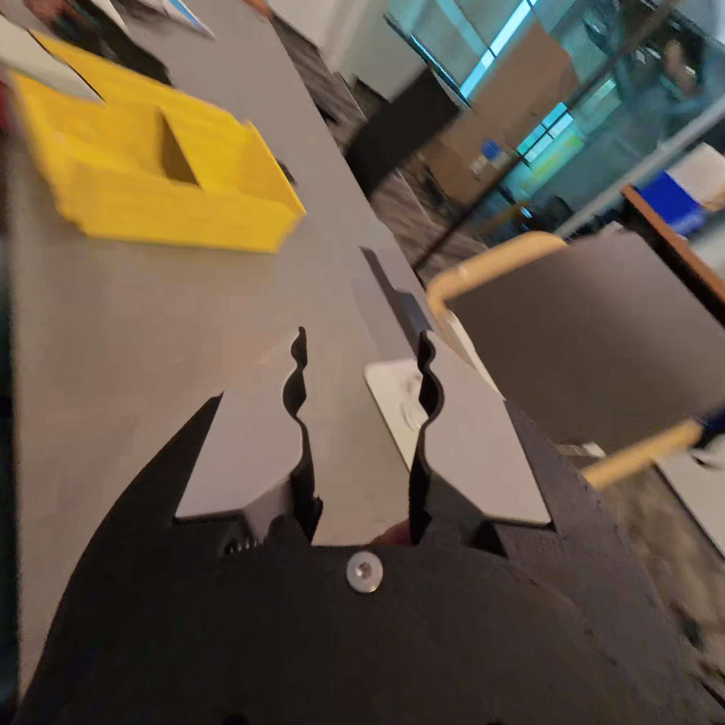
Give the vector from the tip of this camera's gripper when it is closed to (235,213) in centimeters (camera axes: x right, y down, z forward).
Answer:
(-18.3, -20.0, 28.6)

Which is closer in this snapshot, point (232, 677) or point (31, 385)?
point (232, 677)

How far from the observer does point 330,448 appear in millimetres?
422

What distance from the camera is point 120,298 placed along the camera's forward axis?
1.179 feet

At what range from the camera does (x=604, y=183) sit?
3.999 meters

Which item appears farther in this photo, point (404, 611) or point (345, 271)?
point (345, 271)

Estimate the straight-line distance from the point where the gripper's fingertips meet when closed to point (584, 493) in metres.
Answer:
0.108

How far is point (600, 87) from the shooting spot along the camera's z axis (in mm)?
3785

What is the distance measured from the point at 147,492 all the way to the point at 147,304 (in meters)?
0.392

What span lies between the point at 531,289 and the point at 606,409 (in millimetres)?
189

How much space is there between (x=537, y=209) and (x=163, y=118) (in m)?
5.916

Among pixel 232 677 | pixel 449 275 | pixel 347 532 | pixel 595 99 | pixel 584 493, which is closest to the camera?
pixel 232 677

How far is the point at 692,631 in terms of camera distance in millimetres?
2073

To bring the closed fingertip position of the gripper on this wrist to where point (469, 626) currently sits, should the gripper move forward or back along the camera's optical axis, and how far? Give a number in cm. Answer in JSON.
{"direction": "back", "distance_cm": 10.9}

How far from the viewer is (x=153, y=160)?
0.500 meters

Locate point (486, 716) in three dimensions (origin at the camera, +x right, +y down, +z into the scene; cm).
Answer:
(1.5, 4.3, 3.7)

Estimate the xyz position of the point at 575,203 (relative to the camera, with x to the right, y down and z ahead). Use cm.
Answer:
(306.7, -229.4, 438.4)

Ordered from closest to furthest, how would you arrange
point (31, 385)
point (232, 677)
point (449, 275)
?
point (232, 677), point (31, 385), point (449, 275)

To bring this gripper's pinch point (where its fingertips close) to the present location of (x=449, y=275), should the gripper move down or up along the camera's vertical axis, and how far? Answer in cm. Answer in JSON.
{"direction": "up", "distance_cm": 12.1}

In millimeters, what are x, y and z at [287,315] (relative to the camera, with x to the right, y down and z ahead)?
(-123, -78, 503)

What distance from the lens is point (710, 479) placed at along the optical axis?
10.469 feet

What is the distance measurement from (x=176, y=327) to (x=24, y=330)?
0.421 feet

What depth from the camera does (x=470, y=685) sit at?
39mm

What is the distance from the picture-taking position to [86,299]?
33.7 centimetres

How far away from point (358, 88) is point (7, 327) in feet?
19.306

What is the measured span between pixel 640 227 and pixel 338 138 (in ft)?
9.319

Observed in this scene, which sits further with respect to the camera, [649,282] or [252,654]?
[649,282]
